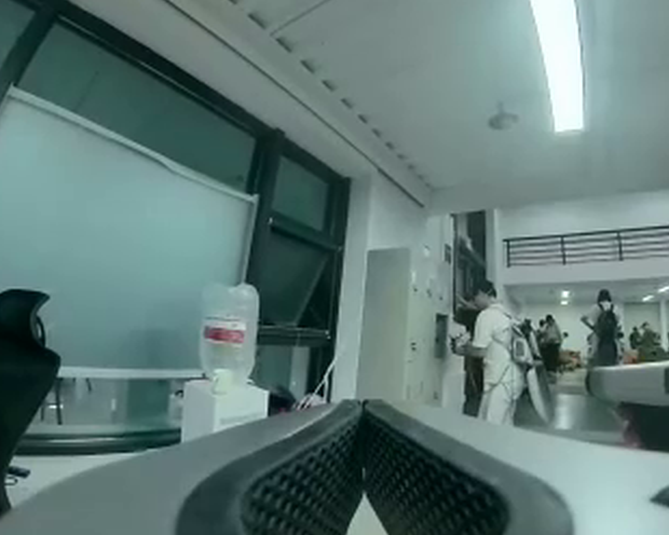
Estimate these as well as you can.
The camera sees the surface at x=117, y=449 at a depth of 143 centimetres.
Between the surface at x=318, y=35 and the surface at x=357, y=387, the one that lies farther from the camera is the surface at x=357, y=387.
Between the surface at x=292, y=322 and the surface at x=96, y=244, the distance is 168 centimetres.
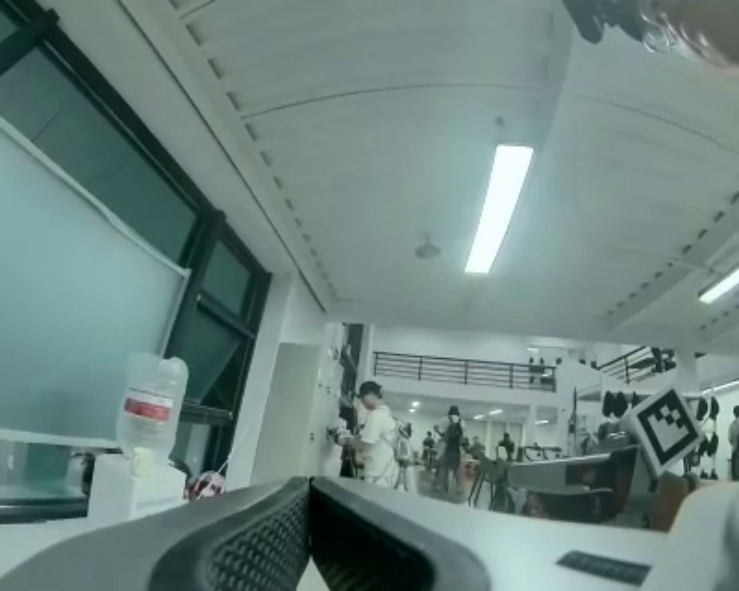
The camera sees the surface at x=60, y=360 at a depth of 78 centimetres.
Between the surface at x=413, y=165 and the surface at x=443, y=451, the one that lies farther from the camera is the surface at x=443, y=451.
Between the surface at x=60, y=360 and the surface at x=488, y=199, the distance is 242 centimetres.
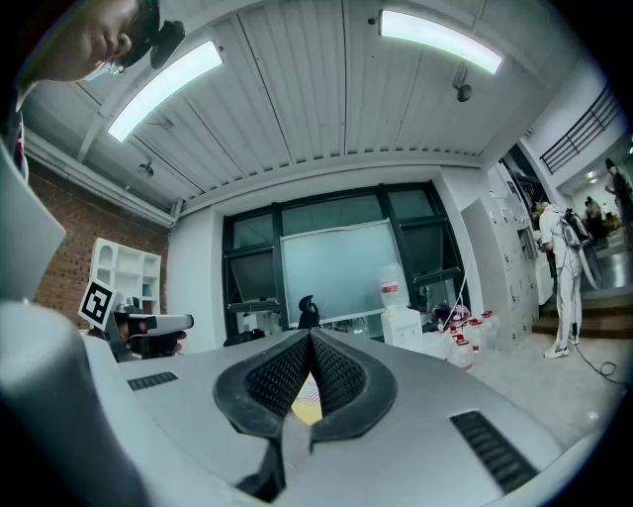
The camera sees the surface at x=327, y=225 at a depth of 219 centimetres.
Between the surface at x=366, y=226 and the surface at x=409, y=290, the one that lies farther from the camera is the surface at x=366, y=226.
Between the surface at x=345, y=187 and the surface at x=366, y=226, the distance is 66 centimetres.
